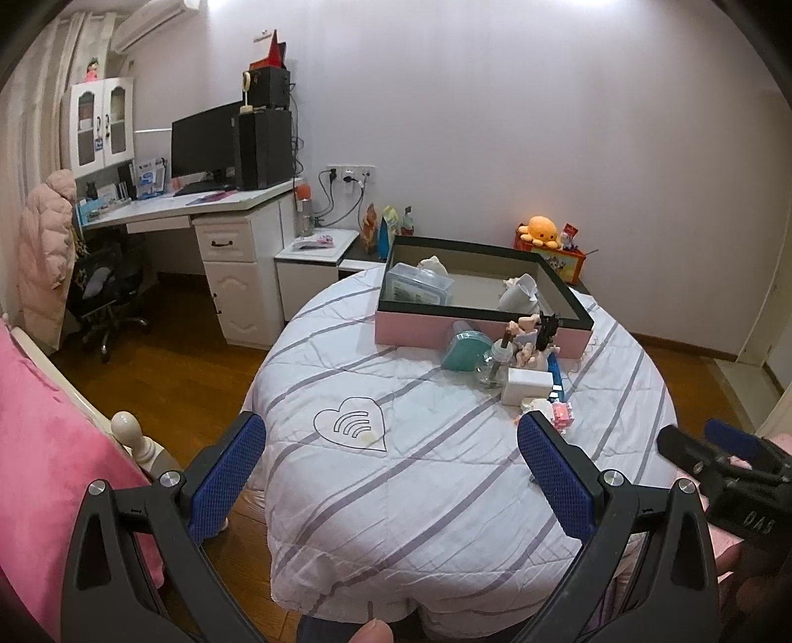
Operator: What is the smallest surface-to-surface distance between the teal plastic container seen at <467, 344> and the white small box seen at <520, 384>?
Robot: about 37mm
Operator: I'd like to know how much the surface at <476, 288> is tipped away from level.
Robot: about 3 deg
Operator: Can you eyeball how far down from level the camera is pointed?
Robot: about 35 deg
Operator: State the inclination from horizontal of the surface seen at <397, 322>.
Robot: about 86 deg
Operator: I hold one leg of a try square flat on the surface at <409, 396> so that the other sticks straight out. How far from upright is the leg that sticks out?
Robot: about 0 deg
